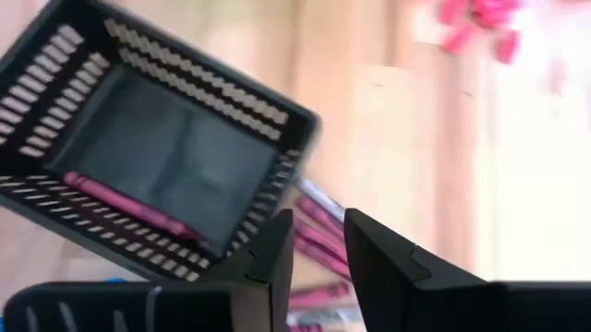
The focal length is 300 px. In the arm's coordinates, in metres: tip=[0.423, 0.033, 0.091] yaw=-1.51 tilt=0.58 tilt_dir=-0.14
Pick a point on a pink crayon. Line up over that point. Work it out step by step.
Pink crayon: pixel (305, 247)
Going straight down, the gripper lands at: (292, 224)
Error right in the image ≈ 0.008 m
Error up in the image ≈ -0.016 m
Image right, in the arm's axes = (cos(yaw), sin(yaw)) = (cos(-1.51), sin(-1.51)) = (0.061, -0.998)
Image up, in the arm's axes = (-sin(yaw), cos(yaw)) = (0.998, 0.061)
Move = error right × image right + error up × image up = 0.008 × (0.061, -0.998) + (-0.016) × (0.998, 0.061) = (-0.015, -0.009) m
Target = tip + move = (0.423, 0.033) + (-0.015, -0.009) = (0.408, 0.024) m
Distance to move = √((-0.015)² + (-0.009)²) = 0.017 m
Lined up before moving (within 0.02 m)? 0.017 < 0.02, so yes
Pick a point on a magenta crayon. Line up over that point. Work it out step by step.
Magenta crayon: pixel (75, 179)
Going straight down, the gripper lands at: (292, 224)
Error right in the image ≈ -0.138 m
Error up in the image ≈ 0.026 m
Image right, in the arm's axes = (cos(yaw), sin(yaw)) = (cos(-1.51), sin(-1.51)) = (0.061, -0.998)
Image up, in the arm's axes = (-sin(yaw), cos(yaw)) = (0.998, 0.061)
Move = error right × image right + error up × image up = -0.138 × (0.061, -0.998) + 0.026 × (0.998, 0.061) = (0.018, 0.139) m
Target = tip + move = (0.423, 0.033) + (0.018, 0.139) = (0.441, 0.172) m
Distance to move = √(0.018² + 0.139²) = 0.140 m
Lined up before moving (within 0.02 m)? 0.140 ≥ 0.02, so no
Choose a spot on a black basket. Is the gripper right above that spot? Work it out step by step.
Black basket: pixel (112, 92)
Going straight down, the gripper lands at: (292, 224)
Error right in the image ≈ -0.124 m
Error up in the image ≈ 0.087 m
Image right, in the arm's axes = (cos(yaw), sin(yaw)) = (cos(-1.51), sin(-1.51)) = (0.061, -0.998)
Image up, in the arm's axes = (-sin(yaw), cos(yaw)) = (0.998, 0.061)
Move = error right × image right + error up × image up = -0.124 × (0.061, -0.998) + 0.087 × (0.998, 0.061) = (0.079, 0.129) m
Target = tip + move = (0.423, 0.033) + (0.079, 0.129) = (0.502, 0.162) m
Distance to move = √(0.079² + 0.129²) = 0.151 m
Lined up (within 0.02 m)? 0.151 ≥ 0.02, so no
